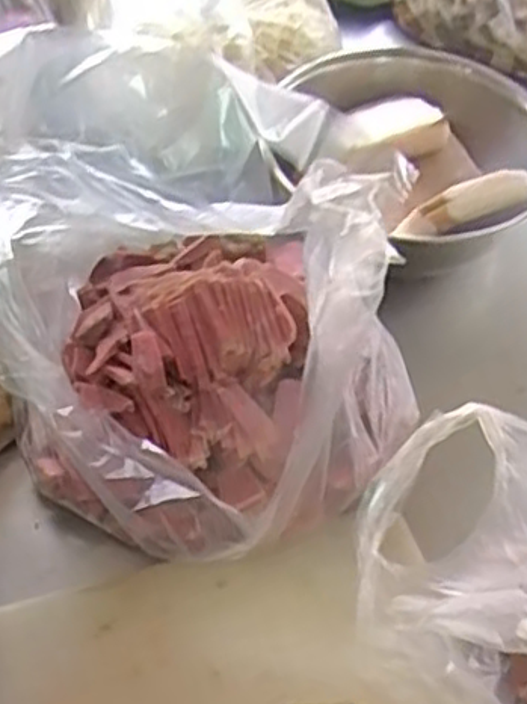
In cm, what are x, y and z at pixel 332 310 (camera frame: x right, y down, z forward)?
(3.5, -2.0, 47.5)

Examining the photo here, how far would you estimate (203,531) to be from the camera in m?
0.550

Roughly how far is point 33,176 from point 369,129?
335 millimetres

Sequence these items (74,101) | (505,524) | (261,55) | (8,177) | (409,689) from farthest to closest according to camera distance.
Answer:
(261,55)
(74,101)
(8,177)
(505,524)
(409,689)

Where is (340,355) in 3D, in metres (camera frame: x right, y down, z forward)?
(0.039, 0.003, 0.467)

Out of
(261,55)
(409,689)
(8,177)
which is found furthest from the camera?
(261,55)

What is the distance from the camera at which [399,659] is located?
436mm

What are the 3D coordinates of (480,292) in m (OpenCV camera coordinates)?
(0.198, -0.052, 0.863)

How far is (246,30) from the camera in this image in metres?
0.843

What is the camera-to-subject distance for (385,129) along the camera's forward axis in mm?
848

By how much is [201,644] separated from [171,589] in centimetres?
4.3

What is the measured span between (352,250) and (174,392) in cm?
20.8

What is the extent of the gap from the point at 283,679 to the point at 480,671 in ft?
0.432

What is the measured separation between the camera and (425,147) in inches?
34.15

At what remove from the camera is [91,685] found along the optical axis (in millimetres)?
566

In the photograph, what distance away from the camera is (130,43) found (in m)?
0.765

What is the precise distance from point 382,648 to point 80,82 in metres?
0.525

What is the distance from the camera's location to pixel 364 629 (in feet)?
1.476

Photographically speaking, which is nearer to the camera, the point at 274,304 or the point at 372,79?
the point at 274,304

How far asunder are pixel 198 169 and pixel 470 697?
1.600ft

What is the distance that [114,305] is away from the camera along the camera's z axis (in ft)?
2.243

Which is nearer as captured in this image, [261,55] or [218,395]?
[218,395]

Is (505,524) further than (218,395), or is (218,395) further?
(218,395)
